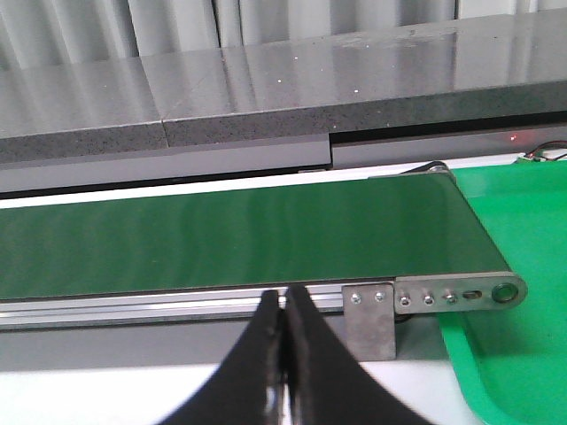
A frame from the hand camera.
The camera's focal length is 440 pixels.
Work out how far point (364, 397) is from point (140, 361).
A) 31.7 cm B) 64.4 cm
A)

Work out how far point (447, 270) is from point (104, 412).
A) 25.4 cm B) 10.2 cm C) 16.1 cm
A)

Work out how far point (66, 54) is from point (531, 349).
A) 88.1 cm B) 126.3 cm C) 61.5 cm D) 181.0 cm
B)

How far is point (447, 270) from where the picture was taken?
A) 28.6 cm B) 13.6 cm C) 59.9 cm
A)

